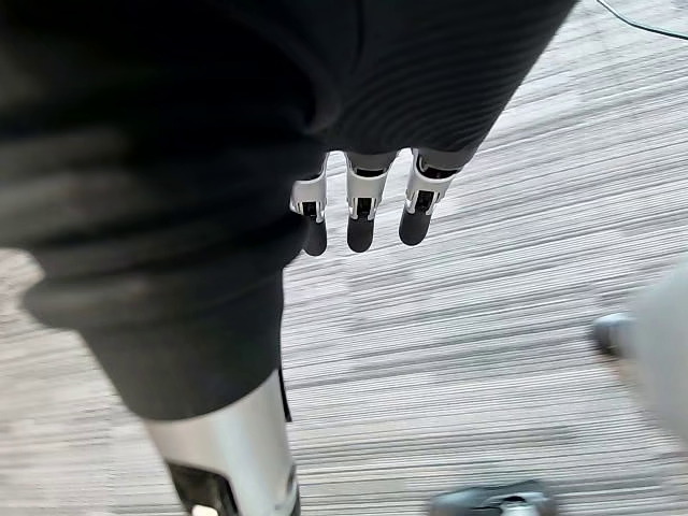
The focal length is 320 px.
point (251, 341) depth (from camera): 61mm
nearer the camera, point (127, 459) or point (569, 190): point (569, 190)
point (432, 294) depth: 581mm
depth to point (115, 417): 712mm
